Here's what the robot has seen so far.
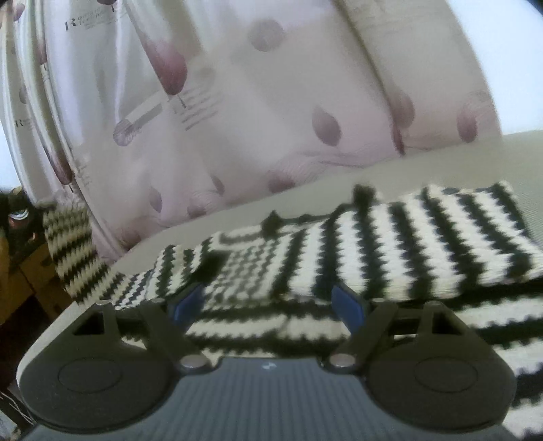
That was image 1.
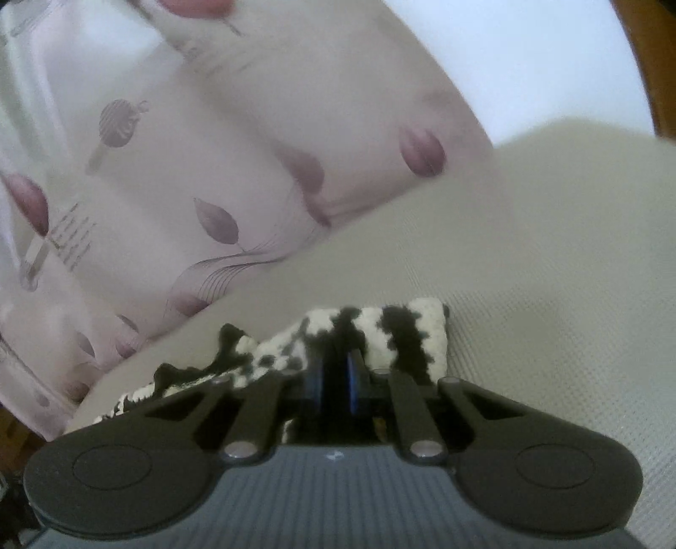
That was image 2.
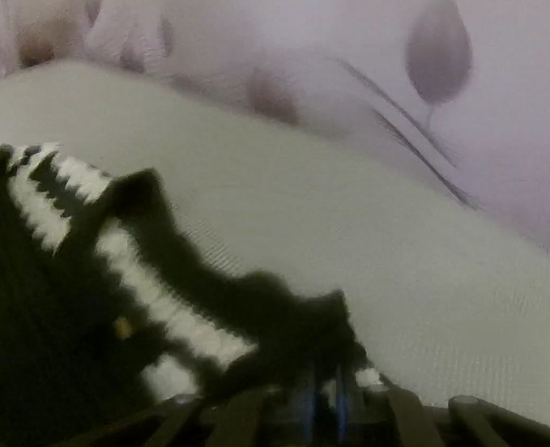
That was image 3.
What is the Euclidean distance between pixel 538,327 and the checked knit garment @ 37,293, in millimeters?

257

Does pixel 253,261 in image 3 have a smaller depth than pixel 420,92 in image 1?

Yep

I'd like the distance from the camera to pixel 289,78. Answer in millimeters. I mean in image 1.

436

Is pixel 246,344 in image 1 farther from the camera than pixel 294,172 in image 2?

Nope

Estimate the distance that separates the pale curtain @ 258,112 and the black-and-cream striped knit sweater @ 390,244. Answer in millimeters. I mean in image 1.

390

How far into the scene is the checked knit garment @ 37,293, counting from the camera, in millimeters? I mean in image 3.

165

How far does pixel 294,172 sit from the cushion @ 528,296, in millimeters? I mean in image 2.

307

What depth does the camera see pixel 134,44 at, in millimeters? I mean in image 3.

428

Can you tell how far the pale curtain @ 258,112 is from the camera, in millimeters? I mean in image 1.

478

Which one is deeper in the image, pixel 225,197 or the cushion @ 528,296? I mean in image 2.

pixel 225,197

